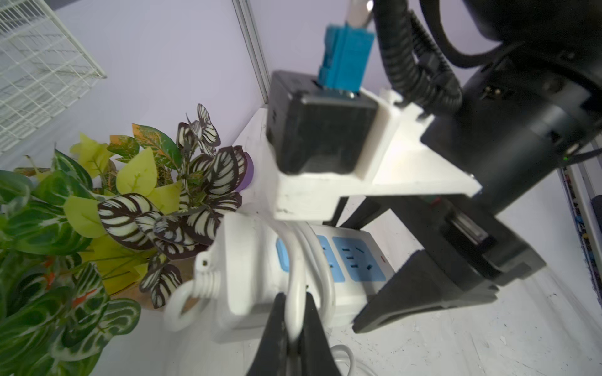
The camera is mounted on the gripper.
please estimate depth for the point at <267, 263>
Answer in cm.
11.8 centimeters

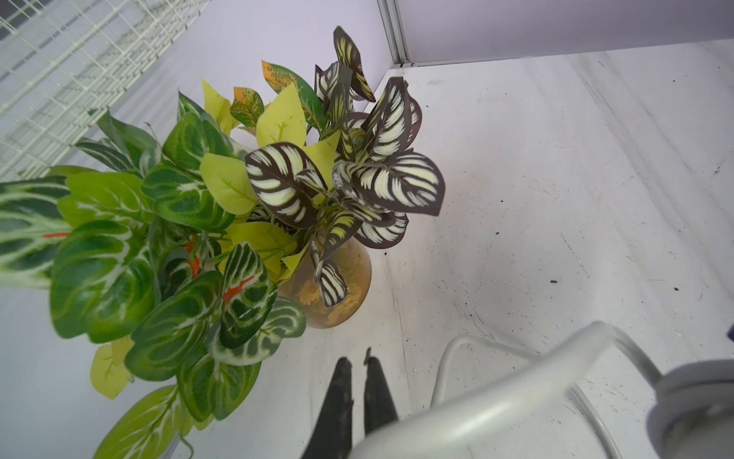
please estimate depth for the point at <623, 187>
Answer in cm.
31.2 centimeters

